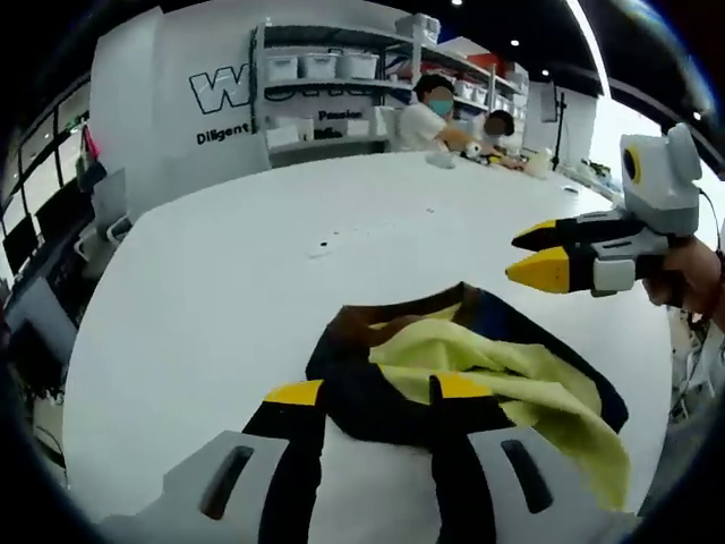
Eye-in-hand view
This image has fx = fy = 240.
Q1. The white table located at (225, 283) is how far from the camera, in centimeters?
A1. approximately 27.2 cm

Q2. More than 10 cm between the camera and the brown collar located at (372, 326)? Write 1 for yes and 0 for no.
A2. 1

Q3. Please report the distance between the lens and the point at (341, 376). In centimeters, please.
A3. approximately 15.7 cm

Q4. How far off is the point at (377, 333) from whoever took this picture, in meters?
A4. approximately 0.197 m

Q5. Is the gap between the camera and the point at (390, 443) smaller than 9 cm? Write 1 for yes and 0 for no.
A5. 0

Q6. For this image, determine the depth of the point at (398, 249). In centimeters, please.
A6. approximately 33.7 cm

